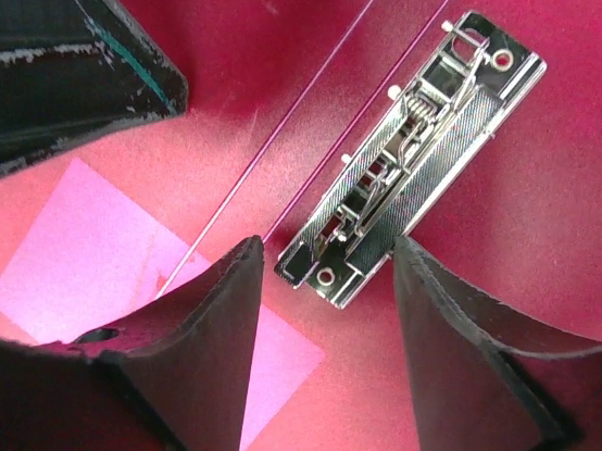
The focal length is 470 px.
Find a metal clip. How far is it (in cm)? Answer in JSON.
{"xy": [478, 75], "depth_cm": 13.8}
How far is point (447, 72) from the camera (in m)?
0.139
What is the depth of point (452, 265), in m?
0.153
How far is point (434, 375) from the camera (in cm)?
9.2
